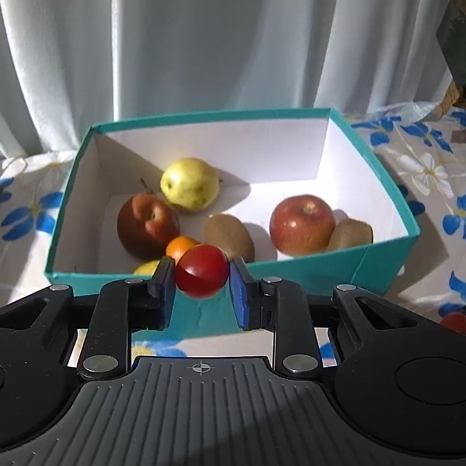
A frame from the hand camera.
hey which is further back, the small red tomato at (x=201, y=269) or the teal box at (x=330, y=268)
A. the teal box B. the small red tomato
A. the teal box
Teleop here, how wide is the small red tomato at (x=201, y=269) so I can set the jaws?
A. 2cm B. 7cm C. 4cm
A. 2cm
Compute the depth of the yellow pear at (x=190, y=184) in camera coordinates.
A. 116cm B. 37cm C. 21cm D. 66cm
B. 37cm
